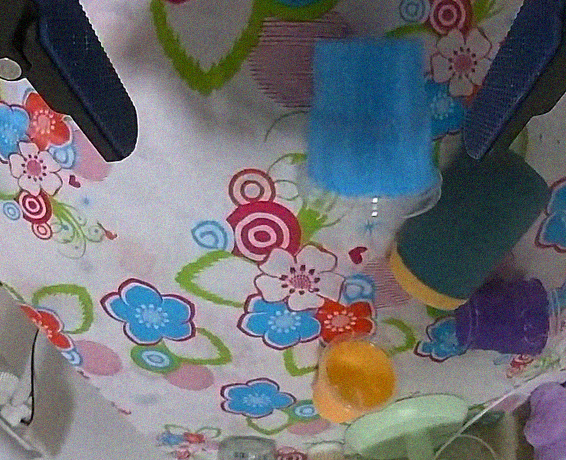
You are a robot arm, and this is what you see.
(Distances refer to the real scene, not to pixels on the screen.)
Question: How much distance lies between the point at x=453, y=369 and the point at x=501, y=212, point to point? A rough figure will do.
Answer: 11 inches.

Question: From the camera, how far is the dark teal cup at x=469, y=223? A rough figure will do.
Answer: 9 inches.

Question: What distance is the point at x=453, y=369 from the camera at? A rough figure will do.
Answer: 17 inches.

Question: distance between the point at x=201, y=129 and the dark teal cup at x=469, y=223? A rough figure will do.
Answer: 7 inches.

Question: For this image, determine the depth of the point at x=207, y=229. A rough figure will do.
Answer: 11 inches.

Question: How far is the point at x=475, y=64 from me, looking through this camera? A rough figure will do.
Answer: 9 inches.

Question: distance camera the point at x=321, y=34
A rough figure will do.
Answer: 8 inches.

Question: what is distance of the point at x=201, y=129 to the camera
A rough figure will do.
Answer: 9 inches.

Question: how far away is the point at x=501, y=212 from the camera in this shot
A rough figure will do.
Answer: 9 inches.

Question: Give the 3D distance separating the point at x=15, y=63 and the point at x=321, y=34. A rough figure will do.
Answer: 7 inches.

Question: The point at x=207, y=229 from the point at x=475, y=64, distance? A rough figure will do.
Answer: 8 inches.

